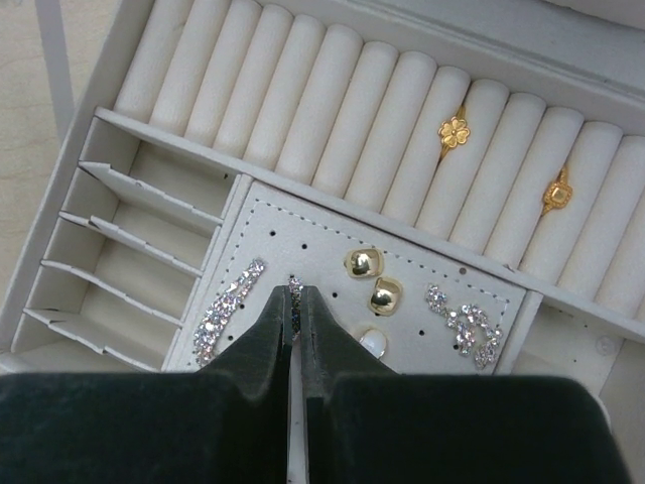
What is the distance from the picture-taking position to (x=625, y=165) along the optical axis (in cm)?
15.2

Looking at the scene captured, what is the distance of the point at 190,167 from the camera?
18.0cm

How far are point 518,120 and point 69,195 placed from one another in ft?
0.54

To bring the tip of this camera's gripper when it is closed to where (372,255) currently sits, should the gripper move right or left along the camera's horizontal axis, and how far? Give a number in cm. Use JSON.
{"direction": "right", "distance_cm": 2.6}

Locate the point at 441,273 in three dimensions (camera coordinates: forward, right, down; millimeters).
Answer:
(151, 40, 11)

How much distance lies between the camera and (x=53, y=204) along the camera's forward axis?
15.6 centimetres

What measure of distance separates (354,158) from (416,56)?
42 millimetres

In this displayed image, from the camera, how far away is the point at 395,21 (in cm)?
15.1

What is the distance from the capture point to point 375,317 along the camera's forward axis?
15.2 centimetres

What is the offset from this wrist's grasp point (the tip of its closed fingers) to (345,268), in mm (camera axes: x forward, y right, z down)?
(4, 17, -8)

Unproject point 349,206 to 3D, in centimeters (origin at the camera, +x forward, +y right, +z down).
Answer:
(15.3, 0.9, -1.2)

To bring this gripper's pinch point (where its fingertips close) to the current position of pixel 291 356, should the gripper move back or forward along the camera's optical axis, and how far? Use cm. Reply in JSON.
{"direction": "back", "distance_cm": 6.2}

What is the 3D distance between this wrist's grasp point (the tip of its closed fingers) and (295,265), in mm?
10

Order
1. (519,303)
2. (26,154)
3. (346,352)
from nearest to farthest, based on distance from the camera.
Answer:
(346,352) < (519,303) < (26,154)

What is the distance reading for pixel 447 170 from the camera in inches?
6.21

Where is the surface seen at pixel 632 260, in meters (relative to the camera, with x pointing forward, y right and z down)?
(0.151, 0.104, 0.006)

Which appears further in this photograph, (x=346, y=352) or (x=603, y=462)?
(x=346, y=352)

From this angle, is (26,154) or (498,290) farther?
(26,154)

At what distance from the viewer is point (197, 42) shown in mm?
164

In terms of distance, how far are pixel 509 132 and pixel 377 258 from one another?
0.06 m

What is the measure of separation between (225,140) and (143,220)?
5.9cm

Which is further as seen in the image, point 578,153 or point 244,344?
point 578,153

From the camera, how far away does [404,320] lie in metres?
0.15

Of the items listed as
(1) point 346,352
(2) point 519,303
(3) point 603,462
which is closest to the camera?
(3) point 603,462

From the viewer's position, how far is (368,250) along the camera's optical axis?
0.496ft

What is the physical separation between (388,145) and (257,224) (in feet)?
0.18

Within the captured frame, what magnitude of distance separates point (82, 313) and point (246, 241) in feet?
0.31
